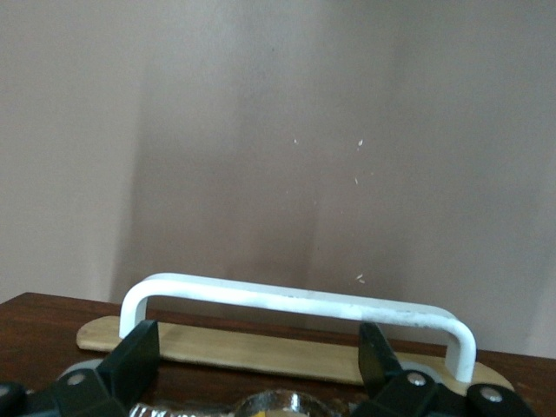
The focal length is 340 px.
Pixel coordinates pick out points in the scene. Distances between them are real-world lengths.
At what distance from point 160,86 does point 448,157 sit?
0.839 ft

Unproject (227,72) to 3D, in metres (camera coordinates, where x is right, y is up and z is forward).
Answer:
(-0.045, 0.118, 0.284)

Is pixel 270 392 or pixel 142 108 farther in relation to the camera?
pixel 142 108

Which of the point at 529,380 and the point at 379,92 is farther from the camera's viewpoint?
the point at 379,92

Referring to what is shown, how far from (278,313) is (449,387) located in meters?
0.179

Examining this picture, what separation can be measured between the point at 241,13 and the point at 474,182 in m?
0.244

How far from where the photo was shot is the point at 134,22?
0.279 meters

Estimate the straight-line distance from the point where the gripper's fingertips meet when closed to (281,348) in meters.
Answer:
0.012

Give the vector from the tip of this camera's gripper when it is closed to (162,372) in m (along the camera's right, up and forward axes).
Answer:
(-0.043, -0.010, -0.013)

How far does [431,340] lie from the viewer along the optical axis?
1.018 ft

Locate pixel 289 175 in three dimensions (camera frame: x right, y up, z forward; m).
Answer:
(0.008, 0.033, 0.297)

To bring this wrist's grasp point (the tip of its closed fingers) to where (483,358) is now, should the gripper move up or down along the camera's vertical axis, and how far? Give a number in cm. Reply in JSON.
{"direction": "down", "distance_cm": 2.5}

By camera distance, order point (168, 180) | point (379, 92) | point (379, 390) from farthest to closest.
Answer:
point (168, 180) > point (379, 92) > point (379, 390)

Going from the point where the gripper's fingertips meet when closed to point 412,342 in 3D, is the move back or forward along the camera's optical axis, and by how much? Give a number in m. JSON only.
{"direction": "forward", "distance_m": 0.044}

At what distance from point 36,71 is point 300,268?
288 millimetres

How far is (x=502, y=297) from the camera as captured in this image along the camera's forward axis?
30.9 centimetres

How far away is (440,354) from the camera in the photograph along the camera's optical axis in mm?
203

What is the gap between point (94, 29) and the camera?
281 millimetres

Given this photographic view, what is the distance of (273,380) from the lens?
0.153m

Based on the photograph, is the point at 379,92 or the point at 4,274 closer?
the point at 379,92

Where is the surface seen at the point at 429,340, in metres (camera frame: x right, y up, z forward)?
(0.138, -0.120, 0.311)

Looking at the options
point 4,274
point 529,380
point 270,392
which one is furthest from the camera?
point 4,274

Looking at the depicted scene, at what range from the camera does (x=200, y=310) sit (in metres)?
0.311

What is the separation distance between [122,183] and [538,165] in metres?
0.365

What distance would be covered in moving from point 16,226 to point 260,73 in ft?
0.883

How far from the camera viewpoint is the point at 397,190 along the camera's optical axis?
296 millimetres

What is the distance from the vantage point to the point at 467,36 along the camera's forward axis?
27.0cm
